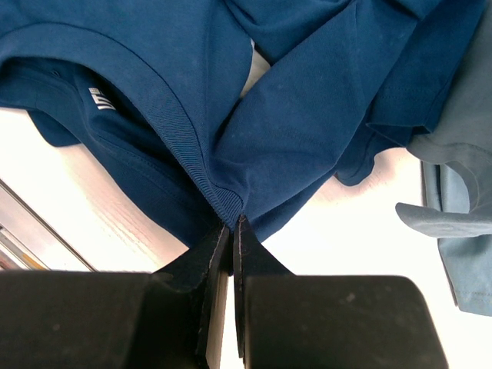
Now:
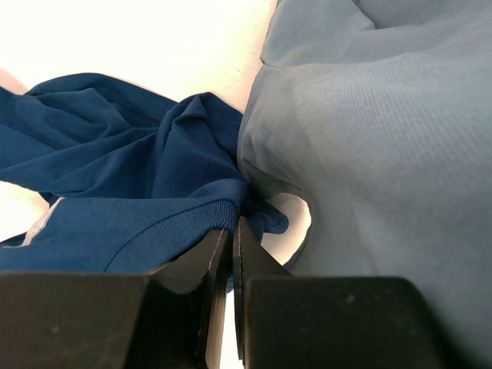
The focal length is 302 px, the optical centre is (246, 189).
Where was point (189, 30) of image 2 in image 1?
out of view
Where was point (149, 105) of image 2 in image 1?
out of view
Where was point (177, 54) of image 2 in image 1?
out of view
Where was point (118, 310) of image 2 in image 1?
on the gripper
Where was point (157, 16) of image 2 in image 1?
out of view
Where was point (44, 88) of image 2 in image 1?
out of view
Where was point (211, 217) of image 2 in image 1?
moved
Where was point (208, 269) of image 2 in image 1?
on the gripper
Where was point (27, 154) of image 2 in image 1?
out of view
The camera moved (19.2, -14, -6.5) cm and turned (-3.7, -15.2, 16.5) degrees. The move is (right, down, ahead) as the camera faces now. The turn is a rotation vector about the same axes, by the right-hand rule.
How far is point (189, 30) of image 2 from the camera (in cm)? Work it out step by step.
In image 1: out of view, so can't triangulate
Estimated depth: about 30.4 cm
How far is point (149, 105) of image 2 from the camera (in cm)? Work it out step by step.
In image 1: out of view, so can't triangulate
Estimated depth: about 30.3 cm
